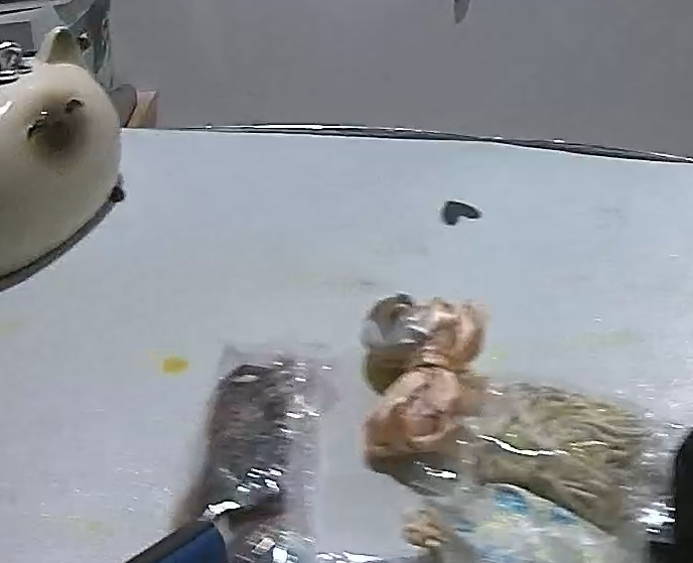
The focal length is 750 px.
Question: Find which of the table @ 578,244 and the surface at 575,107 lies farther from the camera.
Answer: the surface at 575,107

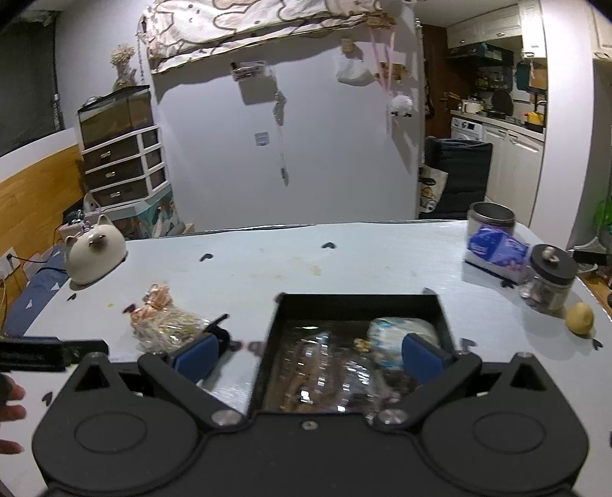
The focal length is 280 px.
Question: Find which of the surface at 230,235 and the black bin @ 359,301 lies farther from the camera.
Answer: the surface at 230,235

